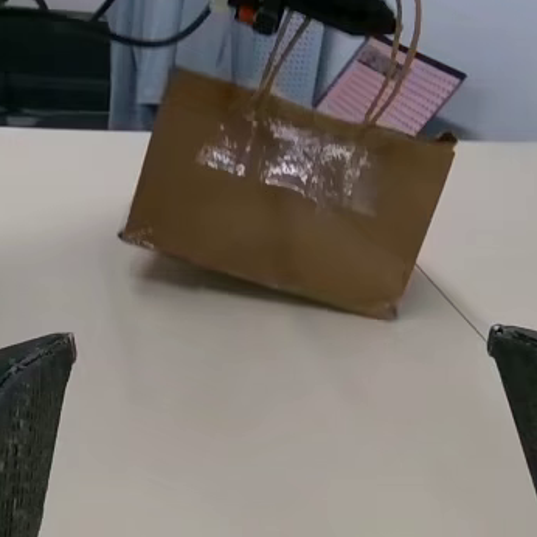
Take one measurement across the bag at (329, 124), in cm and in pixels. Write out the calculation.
Physical size: about 19.1 cm
Edges: (176, 74), (450, 165)
Size in pixels = sqrt((450 - 176)^2 + (165 - 74)^2) = 289 px
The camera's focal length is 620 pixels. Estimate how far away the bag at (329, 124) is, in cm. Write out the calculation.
Distance from the camera = focal length * physical size / size in pixels = 620 * 19.1 / 289 = 41.0 cm
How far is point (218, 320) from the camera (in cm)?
40.3
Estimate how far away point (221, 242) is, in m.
0.418
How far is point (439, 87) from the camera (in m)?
0.976
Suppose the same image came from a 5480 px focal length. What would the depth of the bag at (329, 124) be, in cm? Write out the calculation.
Distance from the camera = focal length * physical size / size in pixels = 5480 * 19.1 / 289 = 362.2 cm
